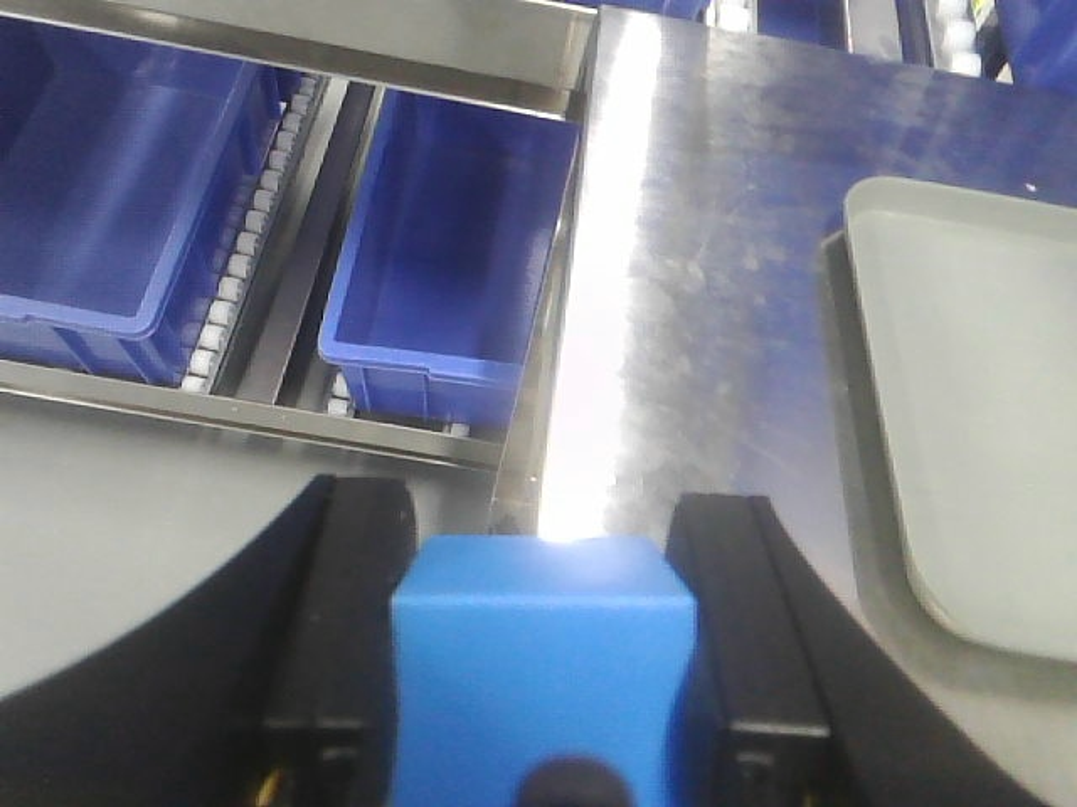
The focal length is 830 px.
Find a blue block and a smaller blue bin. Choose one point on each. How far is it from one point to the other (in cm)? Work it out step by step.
Blue block: pixel (541, 648), depth ≈ 8.6 cm
Smaller blue bin: pixel (137, 142), depth ≈ 107.4 cm
Difference in the image plane ≈ 59.2 cm
Depth difference = 107.4 − 8.6 = 98.8 cm
Total distance = √(difference in the image plane² + depth difference²) = √(59.2² + 98.8²) = 115.2 cm
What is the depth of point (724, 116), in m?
0.46
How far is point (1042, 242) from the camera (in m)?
0.43
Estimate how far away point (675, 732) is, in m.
0.09
